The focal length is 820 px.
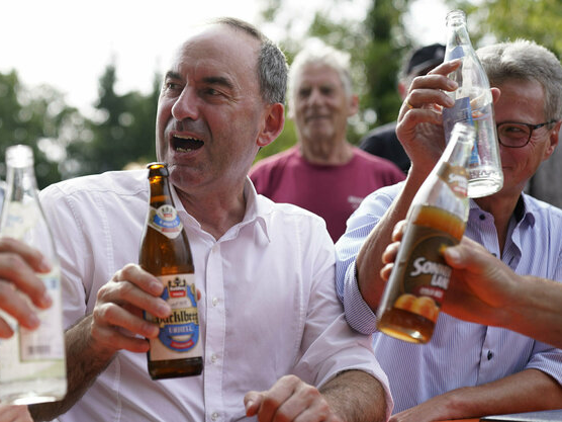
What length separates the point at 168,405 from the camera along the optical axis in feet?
9.39

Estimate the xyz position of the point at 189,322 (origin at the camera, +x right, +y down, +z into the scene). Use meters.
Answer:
(-0.25, 0.30, 2.22)

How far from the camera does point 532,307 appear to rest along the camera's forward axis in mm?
2381

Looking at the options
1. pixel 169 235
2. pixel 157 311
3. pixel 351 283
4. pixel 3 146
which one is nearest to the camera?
pixel 157 311

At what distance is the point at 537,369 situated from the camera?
3.40 meters

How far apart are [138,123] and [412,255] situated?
5703 centimetres

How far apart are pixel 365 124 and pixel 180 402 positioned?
24498 millimetres

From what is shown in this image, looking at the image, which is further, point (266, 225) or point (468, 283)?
point (266, 225)

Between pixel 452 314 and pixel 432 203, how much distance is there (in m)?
0.55

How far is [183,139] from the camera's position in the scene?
3234mm

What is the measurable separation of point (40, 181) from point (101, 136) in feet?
27.0

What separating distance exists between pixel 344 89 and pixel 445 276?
466cm

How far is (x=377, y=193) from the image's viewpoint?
3578 mm

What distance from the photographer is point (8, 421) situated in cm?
221

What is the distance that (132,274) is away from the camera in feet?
7.16

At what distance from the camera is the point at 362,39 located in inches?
1097

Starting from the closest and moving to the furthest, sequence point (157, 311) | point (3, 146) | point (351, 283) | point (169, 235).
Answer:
point (157, 311), point (169, 235), point (351, 283), point (3, 146)

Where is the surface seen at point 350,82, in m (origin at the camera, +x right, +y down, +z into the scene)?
(0.57, -1.05, 6.73)

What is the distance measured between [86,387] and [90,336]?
0.78 ft

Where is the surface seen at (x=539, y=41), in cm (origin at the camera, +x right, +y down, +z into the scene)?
(459, -300, 1479)

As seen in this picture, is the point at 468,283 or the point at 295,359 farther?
the point at 295,359

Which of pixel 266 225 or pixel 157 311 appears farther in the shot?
pixel 266 225

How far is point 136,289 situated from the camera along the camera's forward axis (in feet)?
7.12
